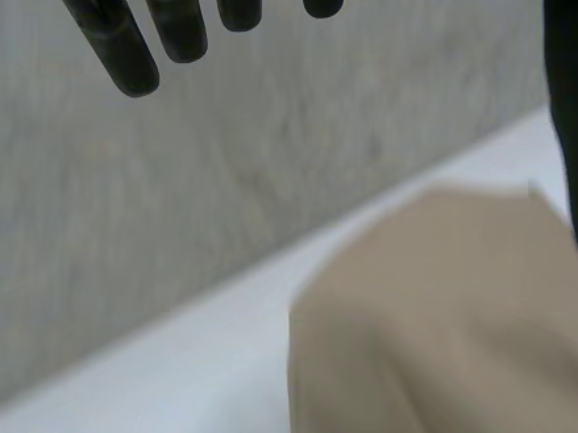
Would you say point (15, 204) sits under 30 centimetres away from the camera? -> No.
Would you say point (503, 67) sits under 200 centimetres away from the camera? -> Yes.
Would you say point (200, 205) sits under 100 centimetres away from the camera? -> Yes.
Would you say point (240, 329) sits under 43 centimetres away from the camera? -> No.
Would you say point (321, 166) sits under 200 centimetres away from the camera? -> Yes.
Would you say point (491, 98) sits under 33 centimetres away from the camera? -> No.
